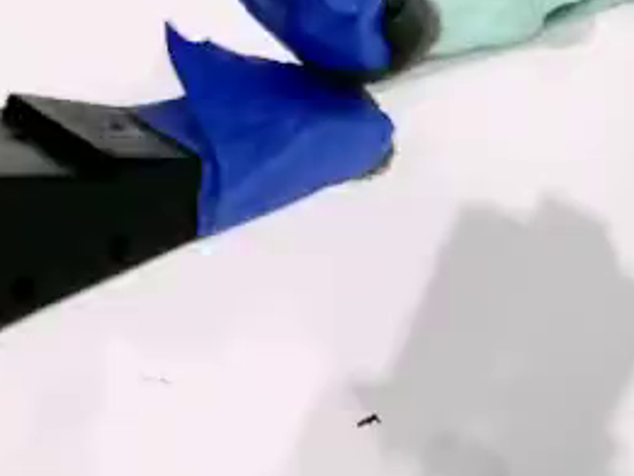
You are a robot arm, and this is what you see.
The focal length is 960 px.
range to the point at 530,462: 5.8 inches
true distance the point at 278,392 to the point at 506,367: 2.0 inches
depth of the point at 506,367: 6.0 inches
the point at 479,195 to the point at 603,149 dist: 0.9 inches
